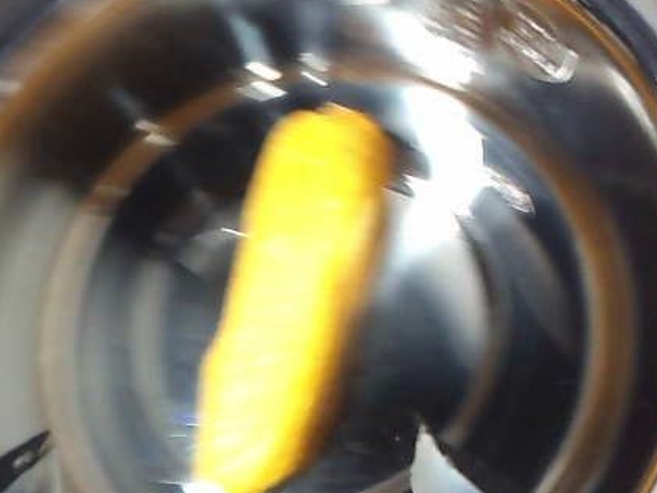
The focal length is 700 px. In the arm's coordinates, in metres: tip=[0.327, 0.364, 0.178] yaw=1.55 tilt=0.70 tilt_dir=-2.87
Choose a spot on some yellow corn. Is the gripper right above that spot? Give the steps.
Yellow corn: pixel (290, 305)
Spot straight below the gripper: (292, 476)
Offset right in the picture ≈ 0.001 m
Offset up in the picture ≈ 0.049 m
Picture right, in the arm's axes = (cos(yaw), sin(yaw)) = (cos(1.55), sin(1.55)) = (0.021, 1.000)
Picture up, in the arm's axes = (-sin(yaw), cos(yaw)) = (-1.000, 0.021)
Move = offset right · picture right + offset up · picture up = 0.001 · (0.021, 1.000) + 0.049 · (-1.000, 0.021) = (-0.049, 0.002) m
Target = tip + move = (0.327, 0.364) + (-0.049, 0.002) = (0.278, 0.366) m
Distance to move = √((-0.049)² + 0.002²) = 0.049 m
Lined up (within 0.02 m)? 0.049 ≥ 0.02, so no
